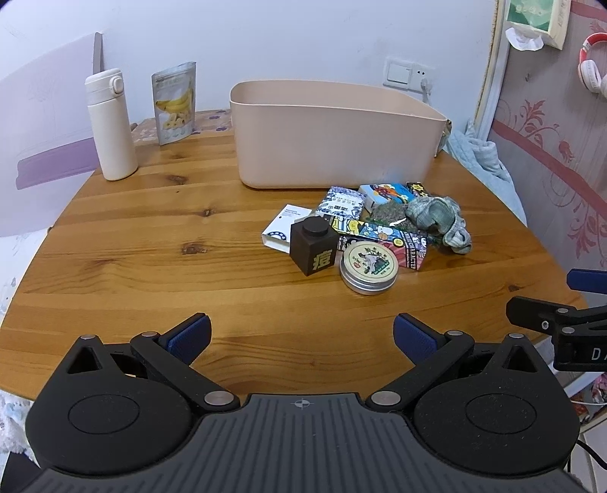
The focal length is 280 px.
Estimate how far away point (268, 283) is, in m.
0.252
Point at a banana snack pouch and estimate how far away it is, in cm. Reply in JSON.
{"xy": [173, 86], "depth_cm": 43.5}
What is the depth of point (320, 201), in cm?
35.7
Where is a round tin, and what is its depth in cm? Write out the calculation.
Position in the image: (367, 266)
Endpoints: (341, 259), (396, 278)
Apparent size = √((396 − 341)² + (278 − 259)²) = 58 px
True size ≈ 5.2 cm
Depth = focal length × true size / apparent size = 280 × 5.2 / 58 = 25.1 cm
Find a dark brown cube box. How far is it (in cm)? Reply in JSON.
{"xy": [313, 248], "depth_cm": 24.2}
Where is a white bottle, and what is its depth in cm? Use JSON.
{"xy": [106, 100], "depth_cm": 29.5}
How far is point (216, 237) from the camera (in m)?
0.295
